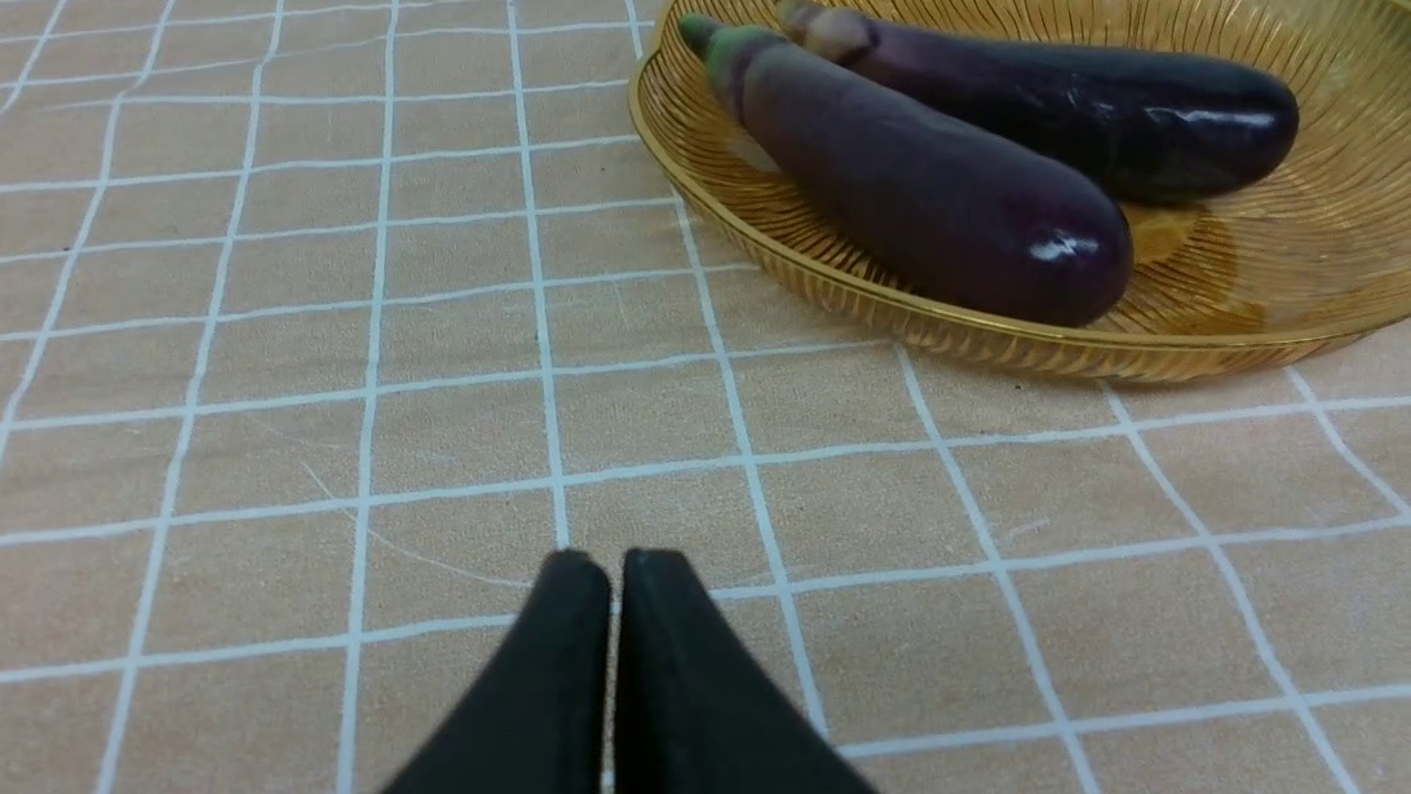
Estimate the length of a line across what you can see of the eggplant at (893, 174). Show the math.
Physical size ≈ 4.1 cm
Opposite edges: (860, 247), (925, 106)
Size in pixels = √((925 - 860)² + (247 - 106)²) = 155 px
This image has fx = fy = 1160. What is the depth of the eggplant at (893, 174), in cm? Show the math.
Depth = focal length · physical size / size in pixels = 1160 · 4.1 / 155 = 30.7 cm
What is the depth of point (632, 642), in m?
0.101
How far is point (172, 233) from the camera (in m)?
0.365
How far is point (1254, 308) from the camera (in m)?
0.309
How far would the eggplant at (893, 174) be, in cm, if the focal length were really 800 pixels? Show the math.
Depth = focal length · physical size / size in pixels = 800 · 4.1 / 155 = 21.2 cm
